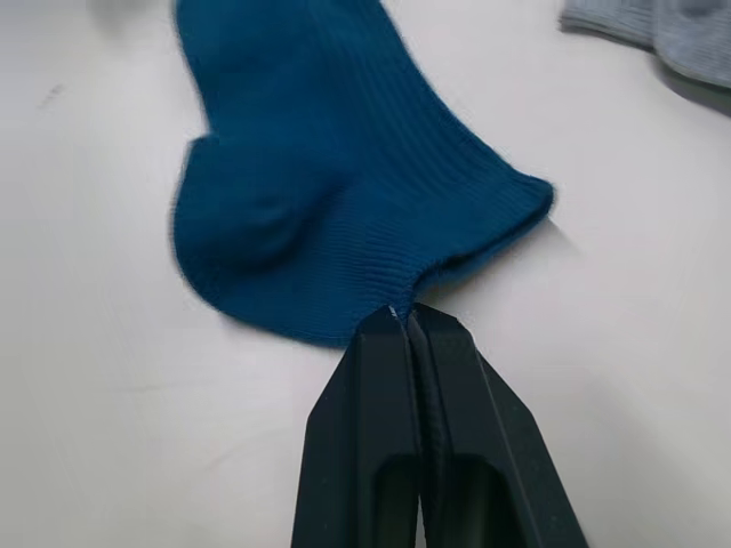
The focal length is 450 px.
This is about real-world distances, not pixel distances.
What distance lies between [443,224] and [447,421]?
0.216 feet

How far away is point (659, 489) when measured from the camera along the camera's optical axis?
91 millimetres

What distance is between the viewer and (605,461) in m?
0.094

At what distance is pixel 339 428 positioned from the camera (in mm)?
64

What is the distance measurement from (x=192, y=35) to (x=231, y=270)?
115 mm

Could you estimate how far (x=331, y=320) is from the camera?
4.34 inches

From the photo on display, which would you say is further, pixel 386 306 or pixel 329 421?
pixel 386 306

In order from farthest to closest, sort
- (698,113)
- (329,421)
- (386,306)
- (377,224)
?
(698,113), (377,224), (386,306), (329,421)

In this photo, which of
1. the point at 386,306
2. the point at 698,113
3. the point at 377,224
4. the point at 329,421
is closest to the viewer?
the point at 329,421

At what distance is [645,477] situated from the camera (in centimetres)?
9.2

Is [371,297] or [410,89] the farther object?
[410,89]

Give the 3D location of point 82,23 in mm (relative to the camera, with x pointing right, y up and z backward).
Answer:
(-132, 116, -206)

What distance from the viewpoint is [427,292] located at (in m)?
0.115

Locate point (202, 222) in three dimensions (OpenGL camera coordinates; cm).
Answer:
(-4.1, 1.3, -11.3)

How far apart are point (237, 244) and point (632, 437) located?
0.102 meters

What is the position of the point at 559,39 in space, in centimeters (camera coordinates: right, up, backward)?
(7.1, 8.6, -16.3)

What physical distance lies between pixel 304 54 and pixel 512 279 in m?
0.107

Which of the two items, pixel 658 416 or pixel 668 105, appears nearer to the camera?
pixel 658 416

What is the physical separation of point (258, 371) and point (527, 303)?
0.226 feet

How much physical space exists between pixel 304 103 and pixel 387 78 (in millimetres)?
29

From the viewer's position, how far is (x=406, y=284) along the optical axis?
0.337 feet

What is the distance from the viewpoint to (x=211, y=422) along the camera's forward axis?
0.350 feet

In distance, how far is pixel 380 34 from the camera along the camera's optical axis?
157 mm
